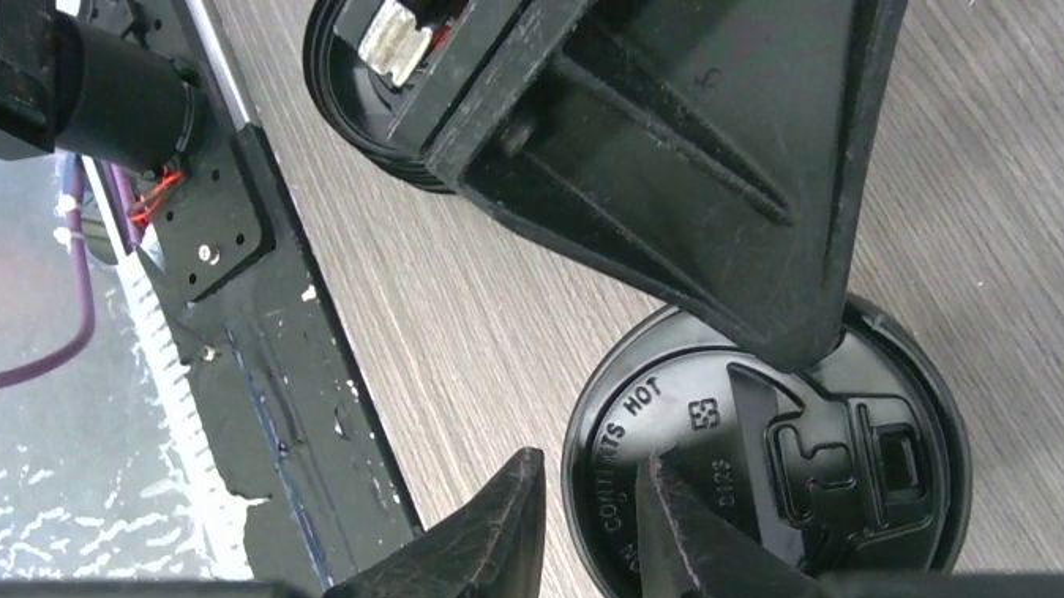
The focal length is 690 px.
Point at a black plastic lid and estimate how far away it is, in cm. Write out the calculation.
Location: (821, 453)
Edges: (563, 485), (957, 411)
Apparent size = √((957 − 563)² + (485 − 411)²) = 401 px
Real size ≈ 8.4 cm
Depth = focal length × real size ÷ apparent size = 690 × 8.4 ÷ 401 = 14.5 cm
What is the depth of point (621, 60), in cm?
9.2
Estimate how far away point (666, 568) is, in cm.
8.9
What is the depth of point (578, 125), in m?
0.100
